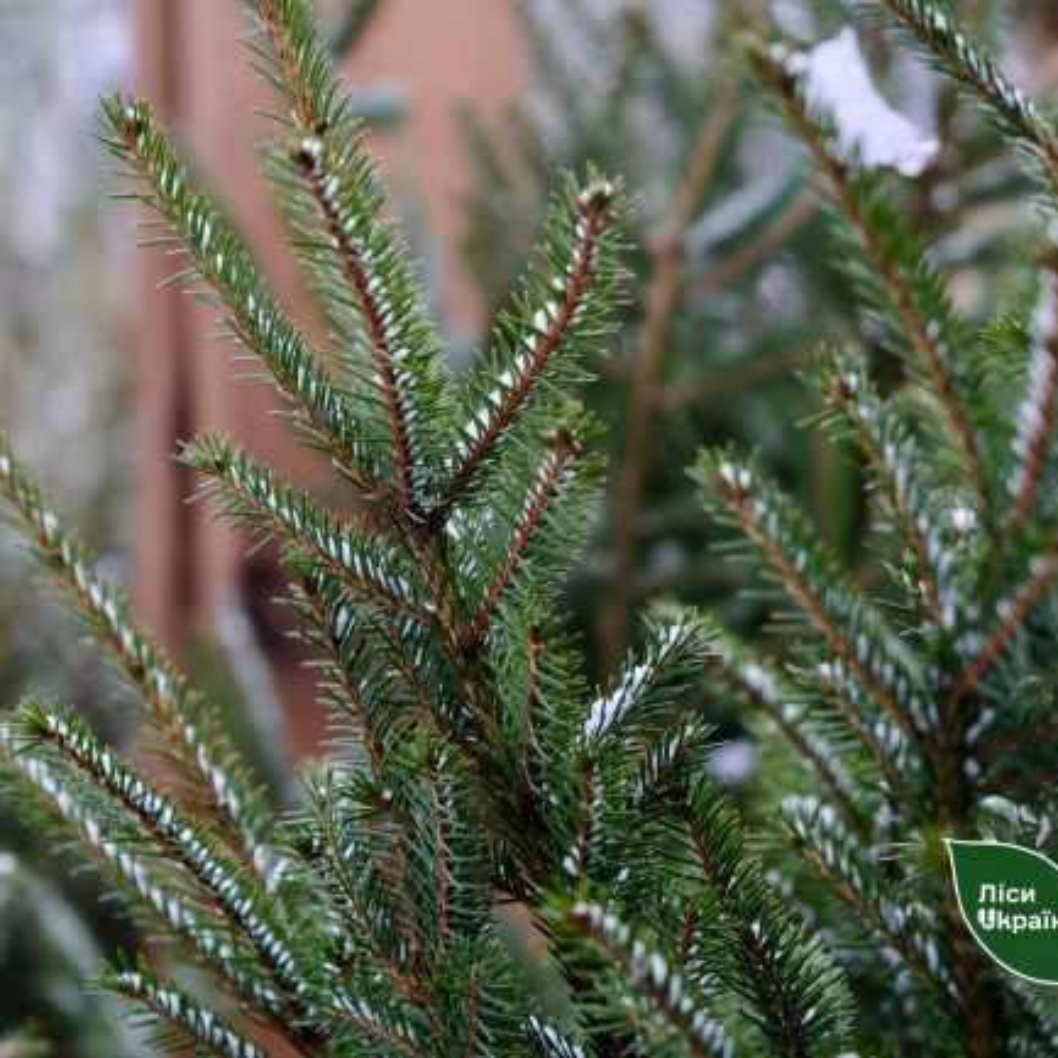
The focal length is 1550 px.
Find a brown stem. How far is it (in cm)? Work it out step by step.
Pixel: (370, 328)
Opposite edges: (313, 155), (414, 507)
Apparent size = √((414 - 313)² + (507 - 155)²) = 366 px
True size ≈ 10.3 cm
Distance from the camera = focal length × true size / apparent size = 1550 × 10.3 / 366 = 43.6 cm
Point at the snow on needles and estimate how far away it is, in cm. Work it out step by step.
Pixel: (861, 106)
Opposite edges: (809, 52), (919, 174)
Apparent size = √((919 - 809)² + (174 - 52)²) = 164 px
True size ≈ 4.9 cm
Distance from the camera = focal length × true size / apparent size = 1550 × 4.9 / 164 = 46.3 cm
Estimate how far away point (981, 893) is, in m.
0.41
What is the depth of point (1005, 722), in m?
0.42
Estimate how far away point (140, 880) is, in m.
0.51
